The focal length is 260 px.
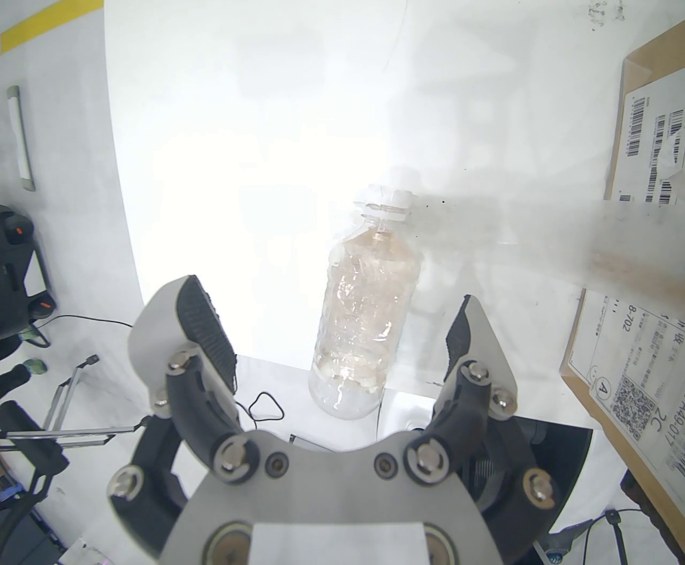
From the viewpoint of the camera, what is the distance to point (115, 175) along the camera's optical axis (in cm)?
98.7

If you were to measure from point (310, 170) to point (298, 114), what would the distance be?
4.3 centimetres

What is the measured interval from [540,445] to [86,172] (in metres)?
1.873

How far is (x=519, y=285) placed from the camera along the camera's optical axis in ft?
0.650

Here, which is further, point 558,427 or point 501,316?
point 558,427

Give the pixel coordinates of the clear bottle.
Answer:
(367,321)

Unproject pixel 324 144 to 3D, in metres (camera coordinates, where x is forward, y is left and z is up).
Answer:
(0.201, 0.007, 0.112)

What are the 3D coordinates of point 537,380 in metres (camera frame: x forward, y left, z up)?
(0.219, -0.182, -0.084)

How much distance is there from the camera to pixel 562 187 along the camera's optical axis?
16.9 centimetres

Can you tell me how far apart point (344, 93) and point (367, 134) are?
0.034 meters

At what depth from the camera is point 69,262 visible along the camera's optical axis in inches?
47.81

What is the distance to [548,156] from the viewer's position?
166 mm

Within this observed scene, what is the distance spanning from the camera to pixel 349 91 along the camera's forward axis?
7.24 inches

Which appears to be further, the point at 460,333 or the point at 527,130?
the point at 527,130

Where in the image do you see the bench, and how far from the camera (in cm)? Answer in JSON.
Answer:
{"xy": [241, 134], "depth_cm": 21.4}

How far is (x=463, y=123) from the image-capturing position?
0.173 metres

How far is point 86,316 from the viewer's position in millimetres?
1308

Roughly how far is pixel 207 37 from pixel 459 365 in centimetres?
29.5

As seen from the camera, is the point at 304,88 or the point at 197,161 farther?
the point at 197,161
